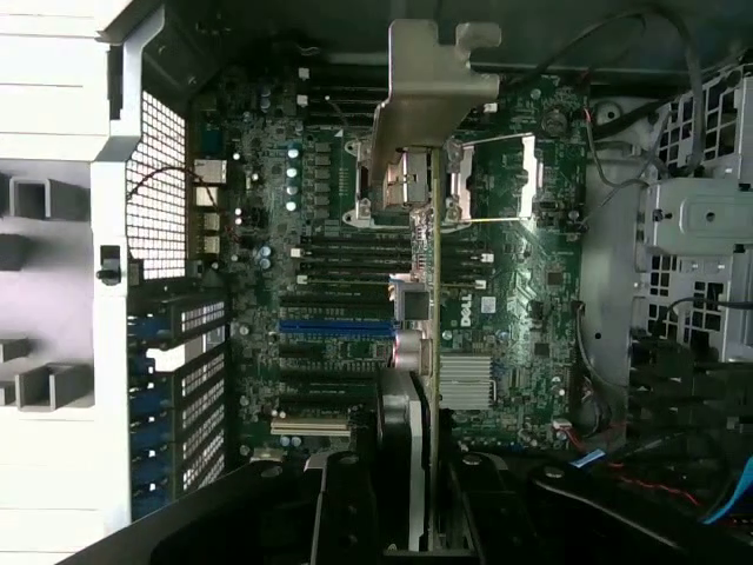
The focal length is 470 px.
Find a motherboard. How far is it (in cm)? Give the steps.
Pixel: (314, 279)
Edges: (206, 264), (579, 264)
Size in the image = 579 - 206 = 373 px
Physical size ≈ 29.9 cm
Distance from the camera = focal length · physical size / size in the image = 470 · 29.9 / 373 = 37.7 cm
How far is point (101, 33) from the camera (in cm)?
22.2
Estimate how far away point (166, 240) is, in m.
0.305
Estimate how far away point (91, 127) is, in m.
0.381
